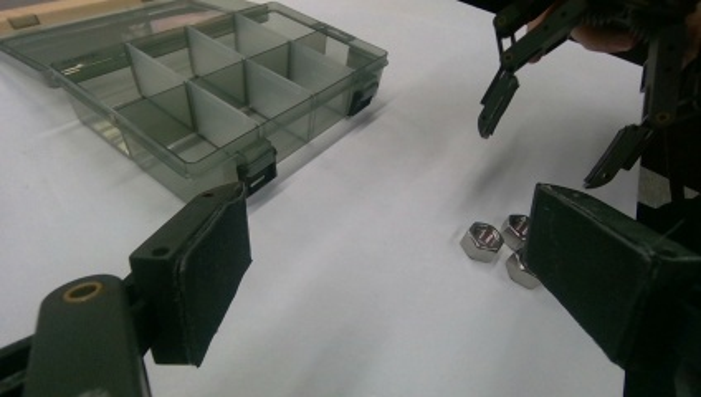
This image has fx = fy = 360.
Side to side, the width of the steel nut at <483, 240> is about 1.9 cm.
